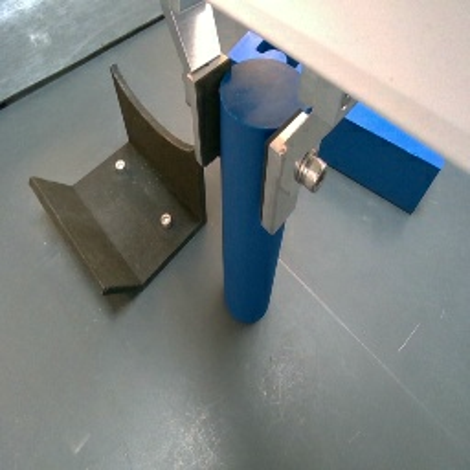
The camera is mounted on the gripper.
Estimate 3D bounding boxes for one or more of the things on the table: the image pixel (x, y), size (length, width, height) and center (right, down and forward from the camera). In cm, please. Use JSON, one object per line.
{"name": "black metal bracket", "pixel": [131, 215], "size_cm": [11.7, 10.3, 6.0], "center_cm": [-10.4, -2.8, 25.3]}

